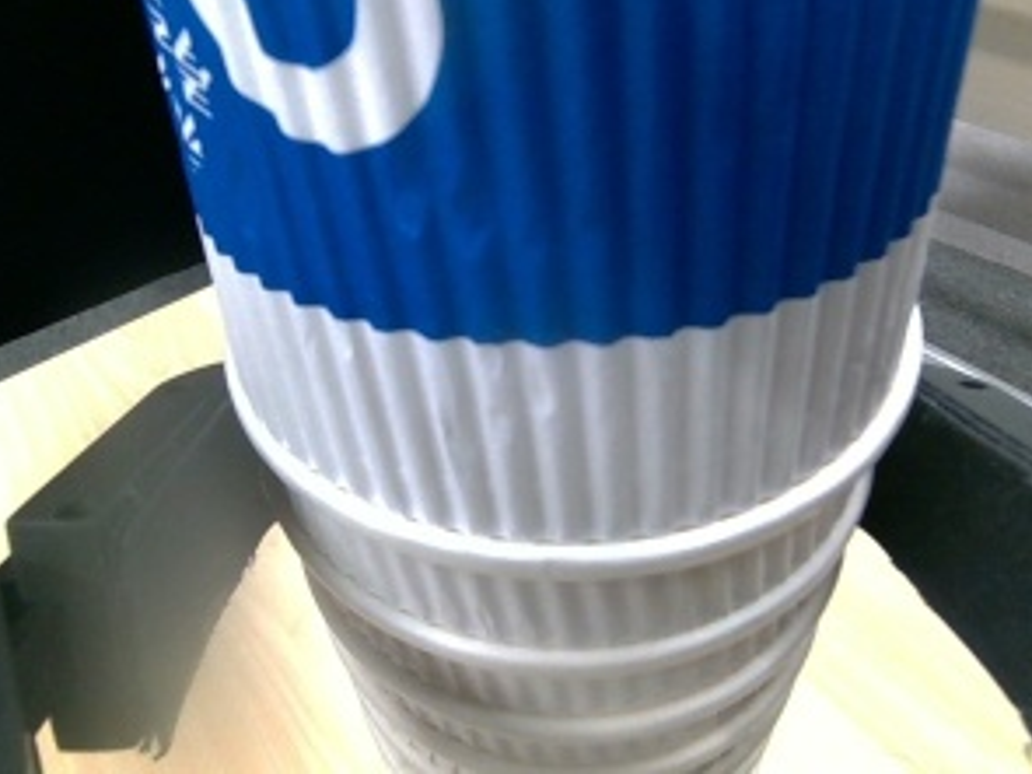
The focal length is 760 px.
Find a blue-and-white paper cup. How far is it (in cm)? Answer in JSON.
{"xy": [561, 152], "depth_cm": 4.3}
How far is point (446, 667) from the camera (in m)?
0.072
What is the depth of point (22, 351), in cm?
94.8
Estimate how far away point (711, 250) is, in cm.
4.7
